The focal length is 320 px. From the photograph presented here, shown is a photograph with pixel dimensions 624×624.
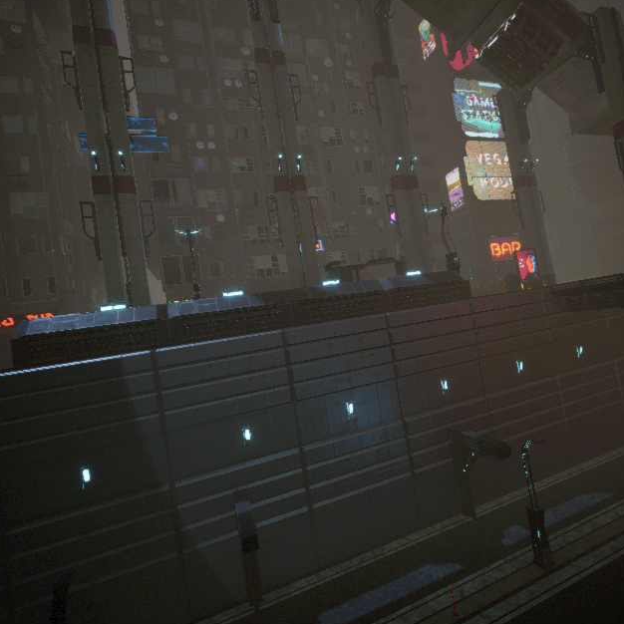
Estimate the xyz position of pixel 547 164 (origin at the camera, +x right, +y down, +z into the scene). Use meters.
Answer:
(41.09, -25.66, 55.94)

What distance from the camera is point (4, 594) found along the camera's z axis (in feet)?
39.0

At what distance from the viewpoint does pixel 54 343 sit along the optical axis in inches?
540

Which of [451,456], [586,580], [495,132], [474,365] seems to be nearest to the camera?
[586,580]

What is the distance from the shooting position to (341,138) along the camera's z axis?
3116 centimetres

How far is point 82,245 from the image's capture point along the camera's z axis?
84.9 feet

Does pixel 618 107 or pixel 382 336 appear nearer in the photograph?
pixel 382 336

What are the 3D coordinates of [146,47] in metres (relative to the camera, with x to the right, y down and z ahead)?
(-13.01, -20.72, 24.88)

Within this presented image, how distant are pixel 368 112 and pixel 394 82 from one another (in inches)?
298

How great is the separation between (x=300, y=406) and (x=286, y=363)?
7.60 feet

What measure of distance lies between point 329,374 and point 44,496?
42.4 ft

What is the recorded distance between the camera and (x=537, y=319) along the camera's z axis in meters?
21.5

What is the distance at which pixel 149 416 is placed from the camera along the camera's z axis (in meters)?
13.9

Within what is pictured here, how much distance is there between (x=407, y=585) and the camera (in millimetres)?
14038

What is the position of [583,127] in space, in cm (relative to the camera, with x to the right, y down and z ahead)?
(2470, -1683, 2920)

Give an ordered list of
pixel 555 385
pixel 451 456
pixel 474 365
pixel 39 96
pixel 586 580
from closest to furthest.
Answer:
pixel 586 580, pixel 451 456, pixel 474 365, pixel 555 385, pixel 39 96

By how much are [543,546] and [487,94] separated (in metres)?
42.3

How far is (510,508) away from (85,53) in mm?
35711

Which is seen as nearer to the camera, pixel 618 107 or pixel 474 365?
pixel 474 365

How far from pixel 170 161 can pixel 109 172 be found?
22.9ft

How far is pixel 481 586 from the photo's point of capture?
1347 centimetres

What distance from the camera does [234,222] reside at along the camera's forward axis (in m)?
27.1
